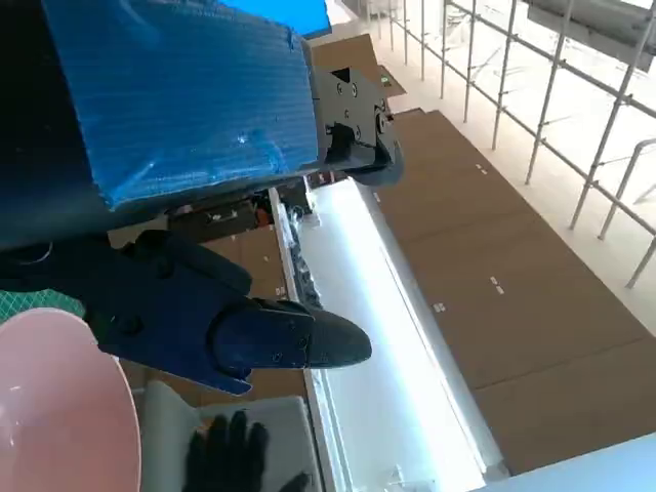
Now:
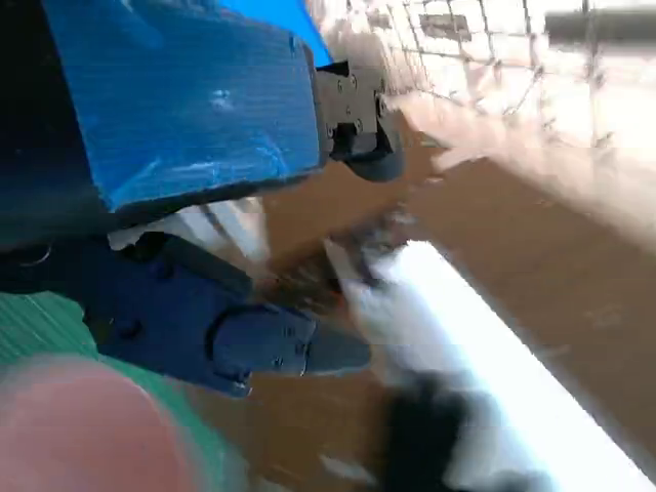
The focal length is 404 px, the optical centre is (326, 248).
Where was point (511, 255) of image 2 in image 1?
[439, 213]
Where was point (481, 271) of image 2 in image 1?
[408, 222]
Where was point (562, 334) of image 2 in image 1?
[463, 294]
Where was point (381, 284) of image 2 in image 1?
[311, 214]
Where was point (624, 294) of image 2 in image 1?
[523, 269]
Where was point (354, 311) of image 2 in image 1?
[279, 235]
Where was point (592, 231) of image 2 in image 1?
[514, 207]
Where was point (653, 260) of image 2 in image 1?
[554, 244]
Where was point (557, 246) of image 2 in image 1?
[480, 214]
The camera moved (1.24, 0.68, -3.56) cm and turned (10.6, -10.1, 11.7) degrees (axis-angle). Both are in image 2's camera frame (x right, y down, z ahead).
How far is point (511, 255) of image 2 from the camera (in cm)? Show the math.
Same point in image 1: (439, 213)
Lens distortion: small
Without the rotation = (439, 213) rotated by (-10.6, 10.1, -11.7) degrees = (517, 257)
Disparity in x = 517 - 511 = 6 px, too small to triangulate
Depth by eye ~ 260.7 cm
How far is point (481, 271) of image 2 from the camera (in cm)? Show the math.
Same point in image 1: (408, 222)
Lens distortion: small
Without the rotation = (408, 222) rotated by (-10.6, 10.1, -11.7) degrees = (486, 273)
Disparity in x = 486 - 481 = 5 px, too small to triangulate
Depth by eye ~ 262.3 cm
